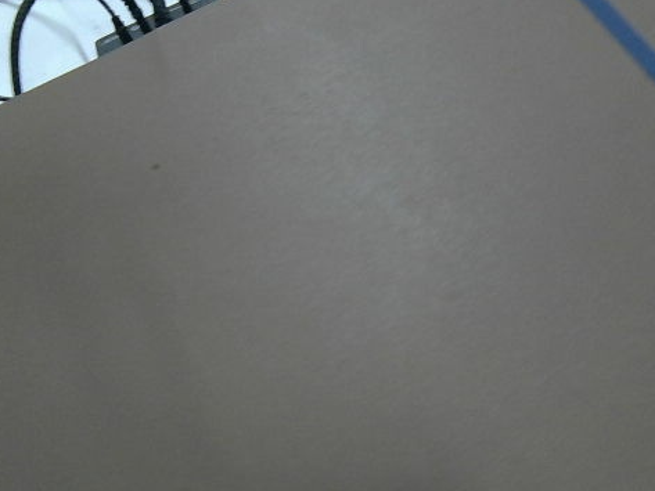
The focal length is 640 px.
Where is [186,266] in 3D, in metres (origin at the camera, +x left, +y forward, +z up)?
(0.060, 0.272, -0.009)

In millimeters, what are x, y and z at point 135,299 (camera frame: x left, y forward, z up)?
(81, 269, -23)

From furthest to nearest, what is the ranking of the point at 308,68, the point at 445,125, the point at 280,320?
the point at 308,68, the point at 445,125, the point at 280,320

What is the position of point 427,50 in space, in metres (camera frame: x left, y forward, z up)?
(-0.047, 0.303, 0.092)

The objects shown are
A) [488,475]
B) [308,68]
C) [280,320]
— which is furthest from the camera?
[308,68]

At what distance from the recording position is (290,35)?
31.8cm

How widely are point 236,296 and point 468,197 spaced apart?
0.345ft

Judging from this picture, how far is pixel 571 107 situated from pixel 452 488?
6.61 inches

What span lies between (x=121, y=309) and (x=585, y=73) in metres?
0.226

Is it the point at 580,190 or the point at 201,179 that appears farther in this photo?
the point at 201,179

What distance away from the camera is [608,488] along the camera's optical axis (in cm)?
21.6

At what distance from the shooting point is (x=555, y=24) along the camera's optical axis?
299 millimetres

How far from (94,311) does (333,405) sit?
109 millimetres

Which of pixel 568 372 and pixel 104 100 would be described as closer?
pixel 568 372

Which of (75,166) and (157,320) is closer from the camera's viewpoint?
(157,320)

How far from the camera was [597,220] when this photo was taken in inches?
10.08

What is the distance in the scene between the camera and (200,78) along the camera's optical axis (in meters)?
0.315

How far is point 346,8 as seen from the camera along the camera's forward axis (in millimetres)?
321

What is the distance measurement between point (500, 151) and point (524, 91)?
1.30 inches

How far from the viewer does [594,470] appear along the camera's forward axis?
0.218 meters

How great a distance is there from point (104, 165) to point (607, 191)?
0.729ft

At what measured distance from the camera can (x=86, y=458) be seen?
0.242 meters

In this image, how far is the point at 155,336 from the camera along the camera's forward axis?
0.853ft
